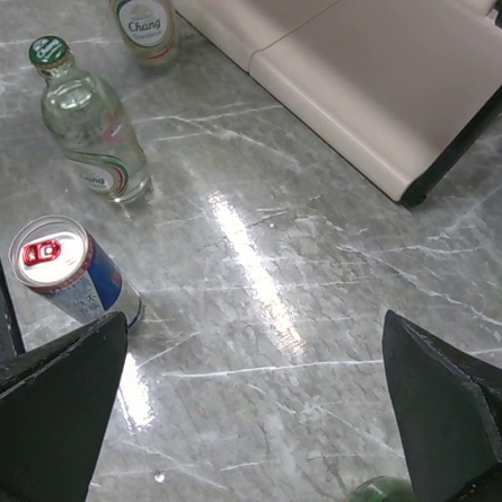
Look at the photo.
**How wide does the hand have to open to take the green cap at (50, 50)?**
~28 millimetres

